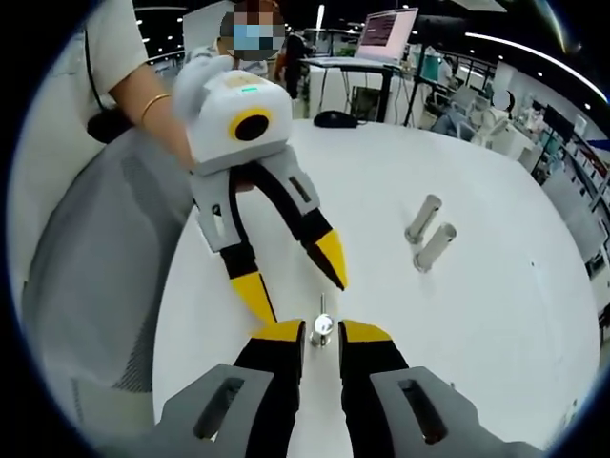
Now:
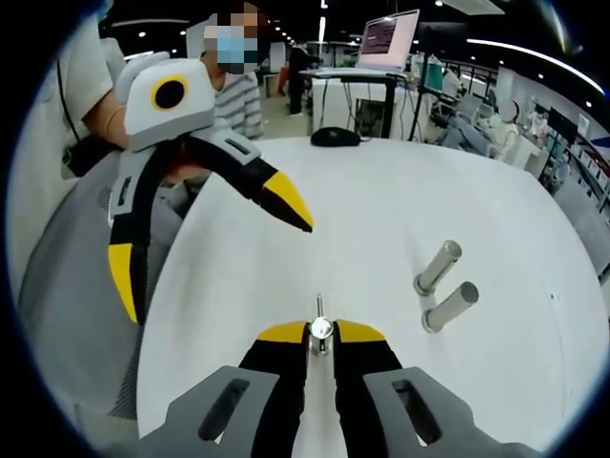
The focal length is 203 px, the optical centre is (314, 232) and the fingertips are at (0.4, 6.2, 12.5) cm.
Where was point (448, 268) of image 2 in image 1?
[432, 217]
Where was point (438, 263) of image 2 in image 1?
[423, 213]
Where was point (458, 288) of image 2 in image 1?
[438, 228]
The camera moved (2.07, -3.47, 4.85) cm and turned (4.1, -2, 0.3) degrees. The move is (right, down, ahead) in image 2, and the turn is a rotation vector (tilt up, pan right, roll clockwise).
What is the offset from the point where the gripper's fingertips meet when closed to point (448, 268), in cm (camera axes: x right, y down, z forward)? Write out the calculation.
Same point in image 1: (432, 217)
Lens distortion: too large to triangulate
Depth by eye ≈ 14.7 cm
Right of the camera ≈ 11.6 cm
Down from the camera ≈ 3.1 cm
Offset = (right, down, depth) - fingertips = (11.6, 3.1, 14.7) - (0.4, 6.2, 12.5) = (11.2, -3.1, 2.2) cm
Is that point where the fingertips would close? no
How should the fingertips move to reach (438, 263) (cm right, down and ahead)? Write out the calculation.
Same point in image 1: (423, 213)
Lens distortion: too large to triangulate
Depth by eye ≈ 15.2 cm
Right of the camera ≈ 10.8 cm
Down from the camera ≈ 2.7 cm
Offset = (right, down, depth) - fingertips = (10.8, 2.7, 15.2) - (0.4, 6.2, 12.5) = (10.4, -3.5, 2.7) cm
Is that point where the fingertips would close? no
